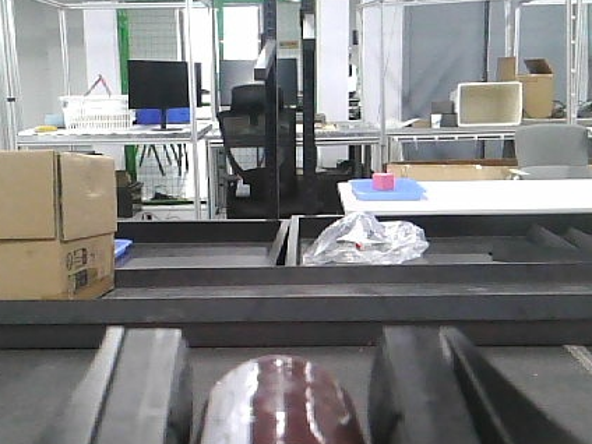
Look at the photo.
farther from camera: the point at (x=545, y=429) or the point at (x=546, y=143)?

point at (x=546, y=143)

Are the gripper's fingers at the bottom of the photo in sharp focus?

No, the fingers at the bottom look blurry.

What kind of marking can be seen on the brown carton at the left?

It has dark printed markings on its side, near the lower part.

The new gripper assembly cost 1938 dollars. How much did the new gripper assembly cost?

1938 dollars

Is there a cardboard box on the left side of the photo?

Yes, there is.

